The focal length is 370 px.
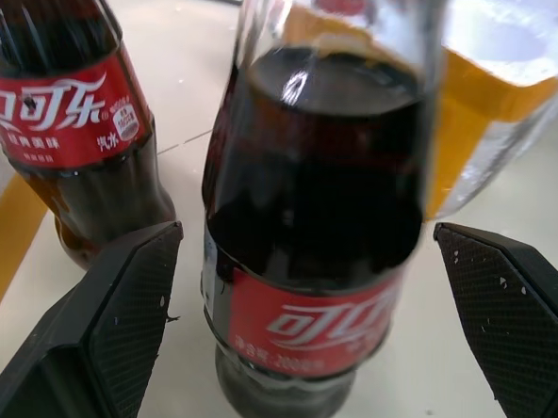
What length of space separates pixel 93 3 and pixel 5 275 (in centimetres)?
13.6

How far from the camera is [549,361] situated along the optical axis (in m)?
0.062

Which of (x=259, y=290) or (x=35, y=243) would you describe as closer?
(x=259, y=290)

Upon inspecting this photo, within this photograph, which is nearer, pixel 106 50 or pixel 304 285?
pixel 304 285

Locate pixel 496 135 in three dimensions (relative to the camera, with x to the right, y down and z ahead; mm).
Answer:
(99, -34, 168)

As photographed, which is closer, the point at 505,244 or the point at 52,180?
the point at 505,244

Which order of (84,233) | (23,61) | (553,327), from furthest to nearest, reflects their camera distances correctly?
(84,233) > (23,61) > (553,327)

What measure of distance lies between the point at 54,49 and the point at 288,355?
0.114m

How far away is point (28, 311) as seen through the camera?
172 millimetres

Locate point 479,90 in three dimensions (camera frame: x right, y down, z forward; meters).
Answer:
(0.083, -0.049, 0.153)

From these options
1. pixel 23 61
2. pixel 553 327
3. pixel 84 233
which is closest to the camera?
pixel 553 327

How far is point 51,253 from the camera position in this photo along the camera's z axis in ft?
0.627

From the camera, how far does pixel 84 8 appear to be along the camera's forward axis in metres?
0.116

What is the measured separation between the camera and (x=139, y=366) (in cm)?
7.3

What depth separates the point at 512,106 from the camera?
152mm

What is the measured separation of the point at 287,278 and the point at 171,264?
0.036m

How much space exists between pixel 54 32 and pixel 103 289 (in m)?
0.091

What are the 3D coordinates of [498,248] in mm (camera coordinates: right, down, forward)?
(46, 8, 78)

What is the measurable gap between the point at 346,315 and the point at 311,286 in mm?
13

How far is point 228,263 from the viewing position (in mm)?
79

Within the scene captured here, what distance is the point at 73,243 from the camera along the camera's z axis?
0.567ft

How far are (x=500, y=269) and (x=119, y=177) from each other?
0.443 feet

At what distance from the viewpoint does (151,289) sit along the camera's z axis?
0.265 ft
